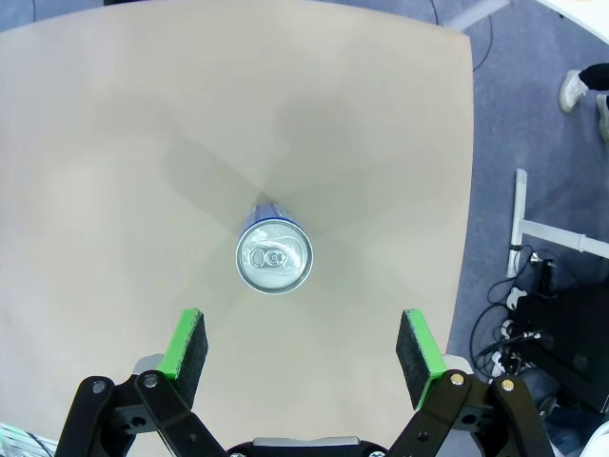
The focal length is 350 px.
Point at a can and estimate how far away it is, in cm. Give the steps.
Location: (273, 247)
Edges: (244, 225), (301, 283)
Size in the image = sqrt((301 - 244)^2 + (283 - 225)^2) = 81 px
True size ≈ 5.6 cm
Depth = focal length * true size / size in the image = 350 * 5.6 / 81 = 24.2 cm
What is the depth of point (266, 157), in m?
0.349
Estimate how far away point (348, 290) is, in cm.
38.7
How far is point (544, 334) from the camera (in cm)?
119.5
